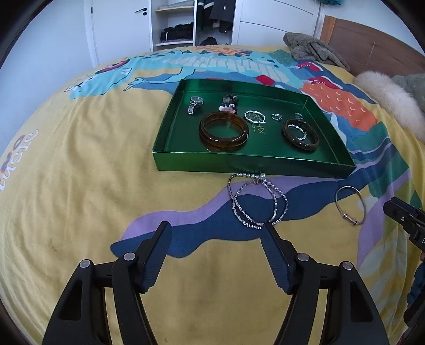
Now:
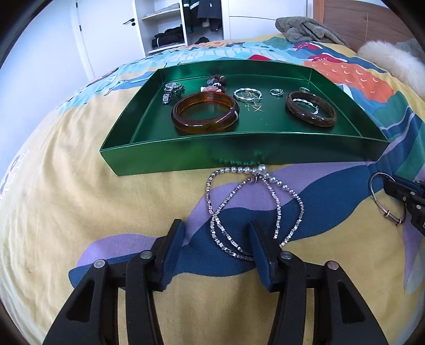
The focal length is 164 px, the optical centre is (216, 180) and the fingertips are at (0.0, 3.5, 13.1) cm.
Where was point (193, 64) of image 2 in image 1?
[211, 80]
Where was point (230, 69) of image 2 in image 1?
[241, 89]
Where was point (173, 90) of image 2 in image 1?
[197, 104]
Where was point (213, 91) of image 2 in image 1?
[230, 112]
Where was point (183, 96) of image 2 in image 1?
[205, 112]
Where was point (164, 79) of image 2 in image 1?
[185, 88]
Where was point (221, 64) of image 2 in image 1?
[234, 83]
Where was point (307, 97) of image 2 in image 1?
[299, 124]
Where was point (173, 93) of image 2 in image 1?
[197, 106]
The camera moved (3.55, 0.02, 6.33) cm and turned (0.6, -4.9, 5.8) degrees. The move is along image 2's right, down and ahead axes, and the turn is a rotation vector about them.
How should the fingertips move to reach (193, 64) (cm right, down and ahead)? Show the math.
In image 1: (211, 80)
Lens distortion: too large to triangulate
Depth by eye ≈ 23.4 cm
Right of the camera ≈ -4.1 cm
Down from the camera ≈ -20.5 cm
Offset = (right, down, depth) - fingertips = (-4.1, -20.5, 23.4) - (0.0, 3.5, 13.1) = (-4.1, -24.0, 10.3) cm
Between the fingers? no
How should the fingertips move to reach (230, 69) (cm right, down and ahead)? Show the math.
In image 1: (241, 89)
Lens distortion: too large to triangulate
Depth by eye ≈ 24.4 cm
Right of the camera ≈ 2.6 cm
Down from the camera ≈ -19.9 cm
Offset = (right, down, depth) - fingertips = (2.6, -19.9, 24.4) - (0.0, 3.5, 13.1) = (2.6, -23.4, 11.3) cm
Between the fingers? no
